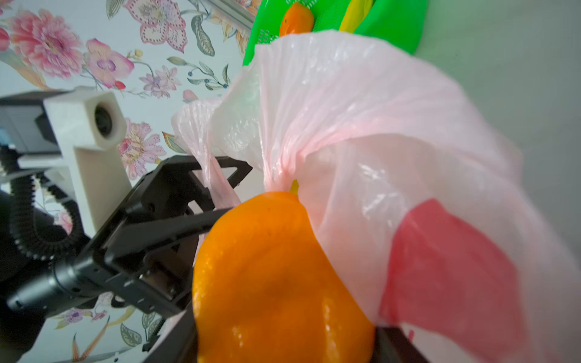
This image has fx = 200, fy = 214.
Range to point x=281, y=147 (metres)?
0.084 m.
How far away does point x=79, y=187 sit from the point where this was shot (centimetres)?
13.1 cm.
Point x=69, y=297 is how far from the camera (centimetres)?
16.1 cm.
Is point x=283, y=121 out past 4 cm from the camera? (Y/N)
Y.
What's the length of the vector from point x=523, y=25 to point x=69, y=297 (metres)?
0.403 m.
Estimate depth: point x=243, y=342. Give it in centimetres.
6.5 cm.
